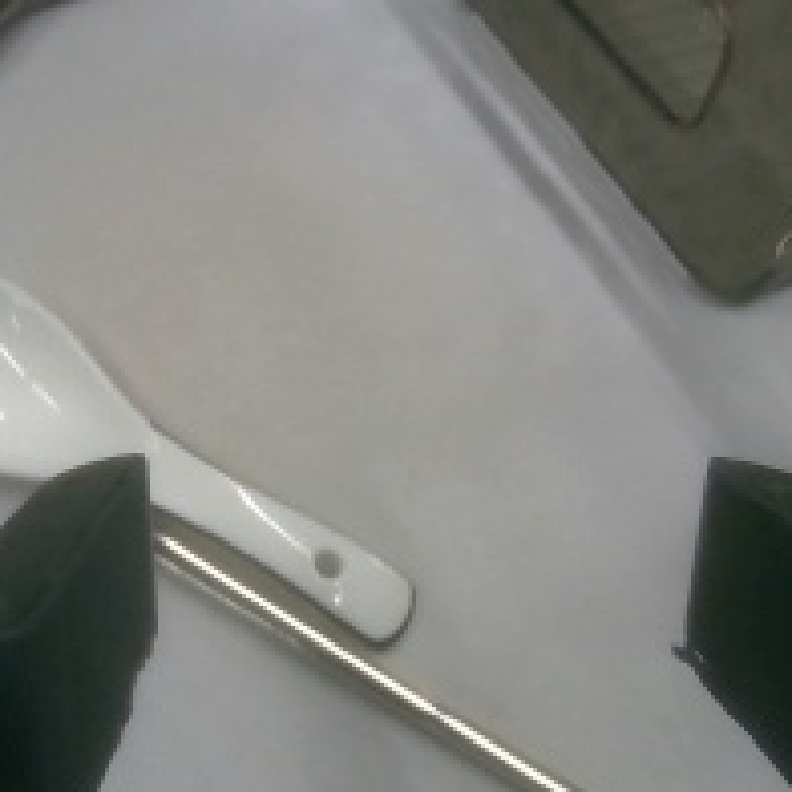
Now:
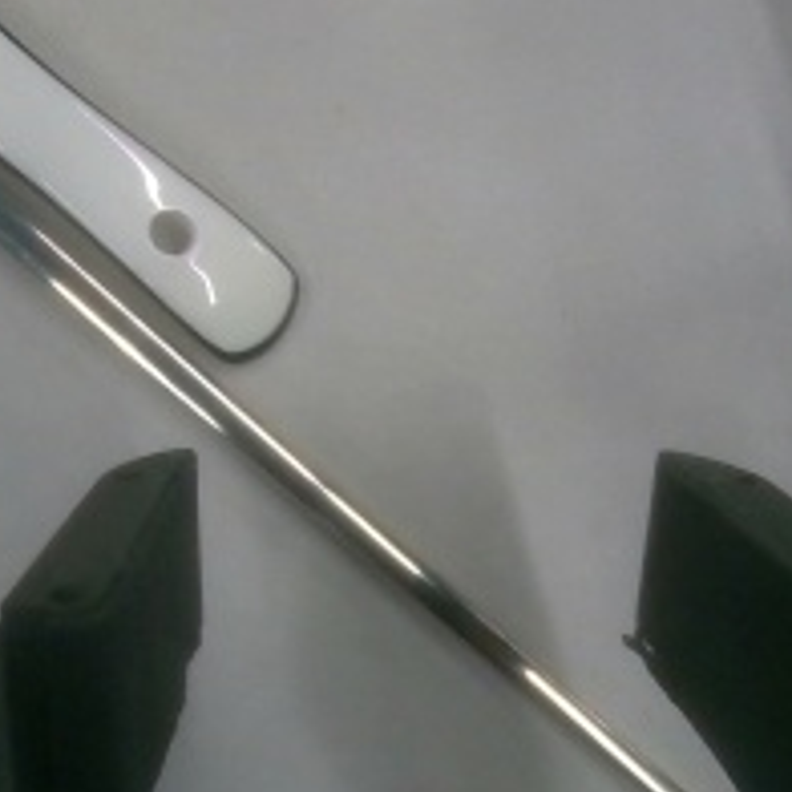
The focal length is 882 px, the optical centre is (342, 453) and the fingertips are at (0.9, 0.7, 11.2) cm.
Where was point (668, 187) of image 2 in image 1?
[641, 485]
